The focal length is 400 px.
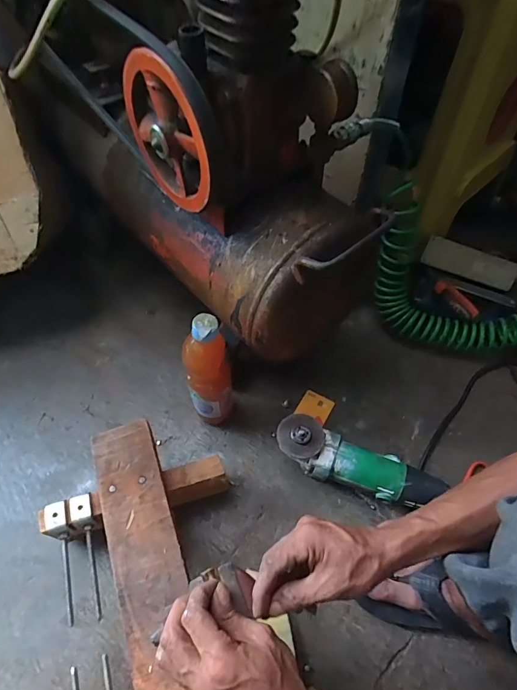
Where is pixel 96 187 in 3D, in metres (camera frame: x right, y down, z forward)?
(-0.277, -0.264, 0.702)

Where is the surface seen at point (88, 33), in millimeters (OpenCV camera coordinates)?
(-230, -416, 575)

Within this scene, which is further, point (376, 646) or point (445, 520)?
point (376, 646)

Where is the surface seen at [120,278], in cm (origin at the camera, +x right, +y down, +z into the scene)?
(-28.8, -13.2, 84.1)

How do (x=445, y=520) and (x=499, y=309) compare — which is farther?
(x=499, y=309)

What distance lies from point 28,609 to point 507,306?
965 mm

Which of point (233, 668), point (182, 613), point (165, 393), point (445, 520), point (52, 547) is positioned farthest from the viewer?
point (165, 393)

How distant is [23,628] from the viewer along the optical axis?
0.49 m

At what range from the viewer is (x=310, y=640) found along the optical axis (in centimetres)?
48.7

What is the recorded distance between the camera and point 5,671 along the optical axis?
460mm

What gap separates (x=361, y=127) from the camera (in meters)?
0.48

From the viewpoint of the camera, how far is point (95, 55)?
23.75 inches

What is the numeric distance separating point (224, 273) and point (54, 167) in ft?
1.72

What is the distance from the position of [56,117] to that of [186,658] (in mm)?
821

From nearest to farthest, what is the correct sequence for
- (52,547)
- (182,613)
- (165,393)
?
1. (182,613)
2. (52,547)
3. (165,393)

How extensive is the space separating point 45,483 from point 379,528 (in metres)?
0.51

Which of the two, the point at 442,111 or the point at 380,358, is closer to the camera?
the point at 380,358

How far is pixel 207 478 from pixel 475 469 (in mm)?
435

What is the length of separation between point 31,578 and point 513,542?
591 mm

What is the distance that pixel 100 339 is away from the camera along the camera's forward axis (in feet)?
2.48

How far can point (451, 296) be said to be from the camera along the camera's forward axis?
0.76 meters

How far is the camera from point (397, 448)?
2.137ft

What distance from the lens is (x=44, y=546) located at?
543mm
